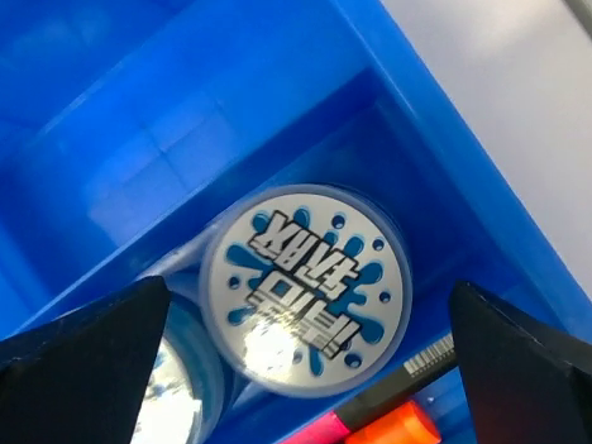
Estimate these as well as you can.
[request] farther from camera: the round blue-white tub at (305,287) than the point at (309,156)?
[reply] nope
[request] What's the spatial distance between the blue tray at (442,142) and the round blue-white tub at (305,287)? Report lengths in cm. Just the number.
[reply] 5.7
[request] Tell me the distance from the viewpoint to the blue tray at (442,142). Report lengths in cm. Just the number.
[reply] 12.8
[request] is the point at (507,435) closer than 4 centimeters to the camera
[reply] nope
